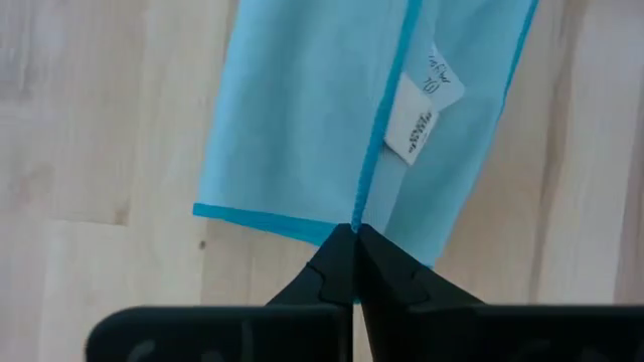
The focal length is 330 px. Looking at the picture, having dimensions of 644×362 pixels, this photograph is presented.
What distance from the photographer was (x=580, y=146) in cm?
18.3

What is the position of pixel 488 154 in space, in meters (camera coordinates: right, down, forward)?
(0.093, -0.017, 0.184)

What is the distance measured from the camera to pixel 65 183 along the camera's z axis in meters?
0.190

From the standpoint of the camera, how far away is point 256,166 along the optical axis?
0.180 m

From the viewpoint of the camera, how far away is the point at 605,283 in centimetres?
18.4

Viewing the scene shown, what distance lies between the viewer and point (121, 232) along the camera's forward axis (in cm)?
19.0

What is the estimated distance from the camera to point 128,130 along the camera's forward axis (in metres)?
0.188

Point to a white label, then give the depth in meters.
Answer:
(423,112), 0.172 meters

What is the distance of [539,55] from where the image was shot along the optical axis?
18.2cm

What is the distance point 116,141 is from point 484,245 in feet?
0.726

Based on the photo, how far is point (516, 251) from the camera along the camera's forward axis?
0.185 m

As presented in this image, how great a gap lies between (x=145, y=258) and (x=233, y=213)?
0.062 metres

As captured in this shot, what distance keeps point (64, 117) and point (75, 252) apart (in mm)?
80

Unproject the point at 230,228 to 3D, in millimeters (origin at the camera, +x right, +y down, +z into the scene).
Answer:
(-54, 26, 188)

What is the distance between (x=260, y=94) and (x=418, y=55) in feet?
0.283
